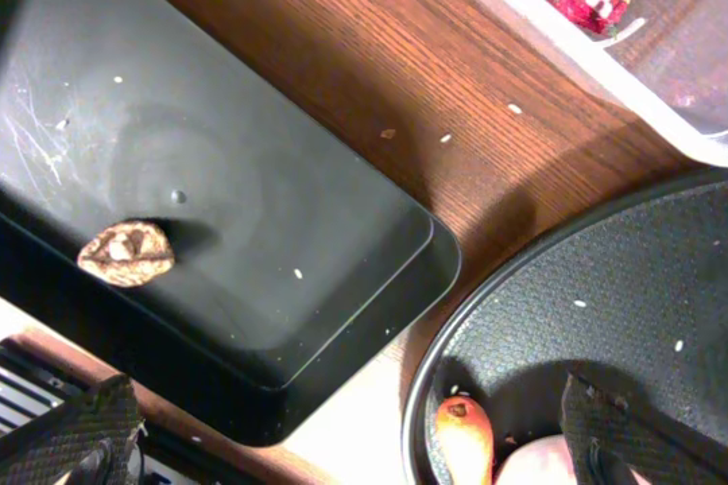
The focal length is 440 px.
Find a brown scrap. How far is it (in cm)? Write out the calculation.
Location: (124, 253)
Edge pixels: (90, 273), (165, 236)
Size in pixels = √((165 − 90)² + (273 − 236)²) = 84 px
Physical size ≈ 4.4 cm
Depth = focal length × physical size / size in pixels = 440 × 4.4 / 84 = 23.0 cm
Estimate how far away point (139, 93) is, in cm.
22.3
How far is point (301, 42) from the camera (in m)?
0.21
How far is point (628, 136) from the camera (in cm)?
21.4
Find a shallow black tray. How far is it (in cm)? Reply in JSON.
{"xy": [258, 231], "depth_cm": 24.9}
